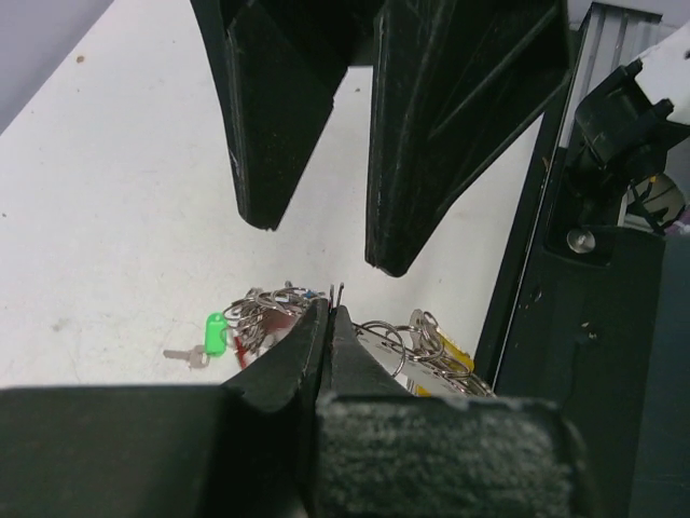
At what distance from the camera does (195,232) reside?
20.11 inches

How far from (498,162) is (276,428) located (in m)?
0.532

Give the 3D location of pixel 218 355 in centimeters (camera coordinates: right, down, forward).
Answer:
(-13.2, 9.7, 44.9)

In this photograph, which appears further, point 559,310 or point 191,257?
point 191,257

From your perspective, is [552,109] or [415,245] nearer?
[415,245]

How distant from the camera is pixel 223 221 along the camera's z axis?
514 millimetres

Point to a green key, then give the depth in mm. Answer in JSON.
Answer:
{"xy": [217, 334], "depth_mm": 456}

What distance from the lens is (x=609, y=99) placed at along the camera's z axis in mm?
388

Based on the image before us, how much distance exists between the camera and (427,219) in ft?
0.393

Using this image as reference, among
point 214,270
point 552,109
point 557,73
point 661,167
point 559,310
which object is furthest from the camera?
point 552,109

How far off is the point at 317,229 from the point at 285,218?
1.68 inches

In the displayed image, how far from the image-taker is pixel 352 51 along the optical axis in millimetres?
151

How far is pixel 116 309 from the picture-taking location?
480mm

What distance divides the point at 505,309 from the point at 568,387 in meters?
0.096

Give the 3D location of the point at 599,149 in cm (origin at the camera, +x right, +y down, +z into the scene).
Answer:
(24.5, -10.9, 40.0)

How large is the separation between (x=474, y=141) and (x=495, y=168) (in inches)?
16.97

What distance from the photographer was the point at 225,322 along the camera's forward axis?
46.2cm

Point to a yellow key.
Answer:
[455,354]

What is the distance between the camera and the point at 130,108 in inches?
23.52
